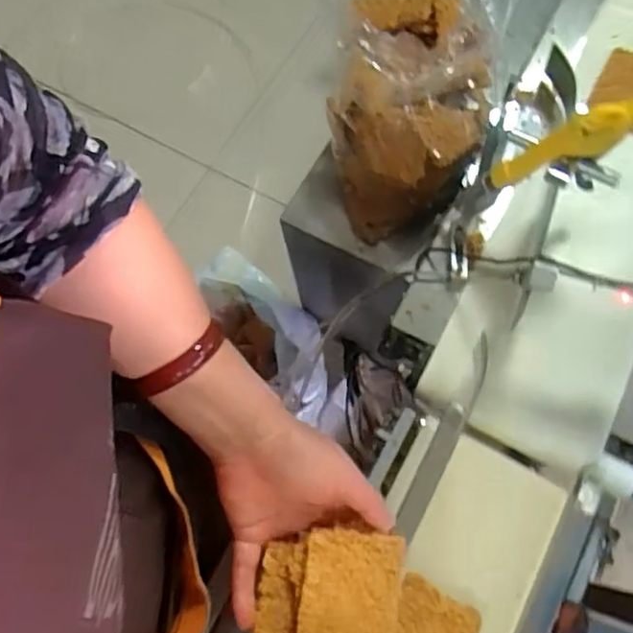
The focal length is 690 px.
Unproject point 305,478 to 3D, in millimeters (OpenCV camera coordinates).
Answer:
(-6, 105, 467)

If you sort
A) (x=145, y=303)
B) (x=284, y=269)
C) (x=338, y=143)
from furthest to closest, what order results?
(x=284, y=269) → (x=338, y=143) → (x=145, y=303)

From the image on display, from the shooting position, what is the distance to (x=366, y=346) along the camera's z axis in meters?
1.07

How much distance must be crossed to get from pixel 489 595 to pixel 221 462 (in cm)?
24.6

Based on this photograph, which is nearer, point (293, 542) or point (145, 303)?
point (145, 303)

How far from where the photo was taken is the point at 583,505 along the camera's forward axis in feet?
1.81

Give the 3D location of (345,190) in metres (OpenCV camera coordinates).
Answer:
(0.034, -0.142, 0.759)

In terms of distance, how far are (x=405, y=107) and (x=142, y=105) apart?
48.79 inches

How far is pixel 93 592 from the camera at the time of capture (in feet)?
0.92

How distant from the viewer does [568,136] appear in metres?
0.52

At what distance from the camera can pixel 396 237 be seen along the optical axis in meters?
0.74

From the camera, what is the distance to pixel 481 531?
1.873 ft

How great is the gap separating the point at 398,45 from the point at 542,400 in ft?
1.14

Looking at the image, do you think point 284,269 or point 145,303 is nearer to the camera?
point 145,303

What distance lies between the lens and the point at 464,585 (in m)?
0.55

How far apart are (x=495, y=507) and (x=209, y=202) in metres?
1.02

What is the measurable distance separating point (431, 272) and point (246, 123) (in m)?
1.17

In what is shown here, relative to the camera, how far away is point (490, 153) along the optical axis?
597 mm

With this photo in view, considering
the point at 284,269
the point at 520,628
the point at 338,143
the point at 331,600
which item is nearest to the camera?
the point at 331,600

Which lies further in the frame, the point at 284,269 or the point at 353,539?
the point at 284,269

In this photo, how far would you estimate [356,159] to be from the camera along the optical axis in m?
0.72

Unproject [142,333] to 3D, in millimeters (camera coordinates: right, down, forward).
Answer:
(-102, 9, 419)

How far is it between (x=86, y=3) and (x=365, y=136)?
1219mm
